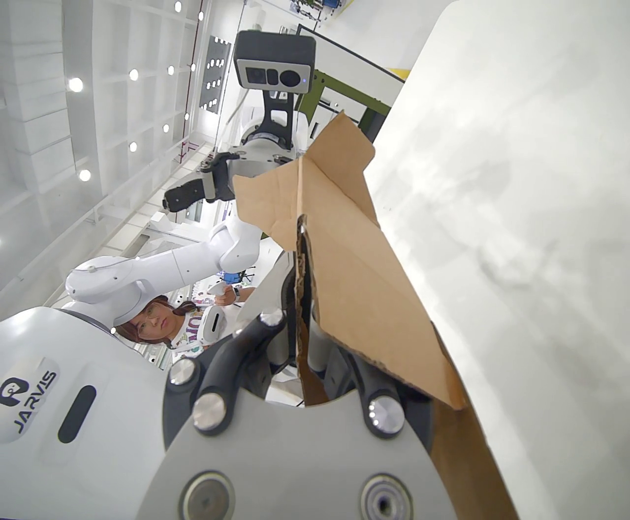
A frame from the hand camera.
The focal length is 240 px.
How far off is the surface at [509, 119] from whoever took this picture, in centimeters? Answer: 24.4 cm
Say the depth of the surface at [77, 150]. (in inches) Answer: 153.0 in
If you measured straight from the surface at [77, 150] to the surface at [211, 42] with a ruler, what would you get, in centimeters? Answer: 417.2 cm
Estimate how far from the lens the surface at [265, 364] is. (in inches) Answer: 3.1 in
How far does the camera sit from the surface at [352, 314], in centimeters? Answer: 7.3 cm
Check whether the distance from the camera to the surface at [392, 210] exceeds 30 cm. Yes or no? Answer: yes
